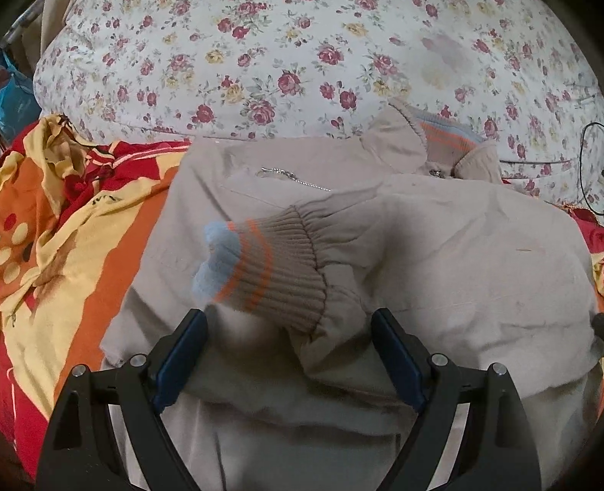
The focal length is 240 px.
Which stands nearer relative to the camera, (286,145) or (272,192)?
(272,192)

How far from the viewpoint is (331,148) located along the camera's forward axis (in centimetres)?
21.6

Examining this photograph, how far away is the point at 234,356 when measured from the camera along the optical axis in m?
0.096

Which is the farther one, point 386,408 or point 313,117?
point 313,117

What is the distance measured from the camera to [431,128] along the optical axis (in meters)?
0.209

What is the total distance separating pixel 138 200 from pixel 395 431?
275mm

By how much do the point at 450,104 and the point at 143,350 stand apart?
35.5cm

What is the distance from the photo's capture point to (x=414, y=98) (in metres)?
0.208

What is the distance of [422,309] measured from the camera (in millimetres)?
106

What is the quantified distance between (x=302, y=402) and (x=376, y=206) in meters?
0.104

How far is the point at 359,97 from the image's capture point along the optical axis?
21.9cm

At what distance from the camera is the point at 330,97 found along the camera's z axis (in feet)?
0.732

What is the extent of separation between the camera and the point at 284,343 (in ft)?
0.329

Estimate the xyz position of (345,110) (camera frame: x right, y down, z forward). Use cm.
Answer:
(5.0, -14.9, 22.8)

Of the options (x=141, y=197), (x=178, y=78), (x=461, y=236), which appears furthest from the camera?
(x=178, y=78)

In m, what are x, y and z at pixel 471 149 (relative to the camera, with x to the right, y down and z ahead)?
(0.200, -0.112, 0.207)

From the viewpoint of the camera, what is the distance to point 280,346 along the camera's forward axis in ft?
0.327

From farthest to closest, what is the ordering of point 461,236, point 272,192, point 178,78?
point 178,78
point 272,192
point 461,236

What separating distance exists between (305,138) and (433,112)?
0.156 m

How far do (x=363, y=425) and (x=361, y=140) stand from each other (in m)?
0.235

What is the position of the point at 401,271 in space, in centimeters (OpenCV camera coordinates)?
(5.2, 1.3, 11.6)

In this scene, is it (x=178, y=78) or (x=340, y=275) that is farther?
(x=178, y=78)

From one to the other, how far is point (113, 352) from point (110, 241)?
125mm
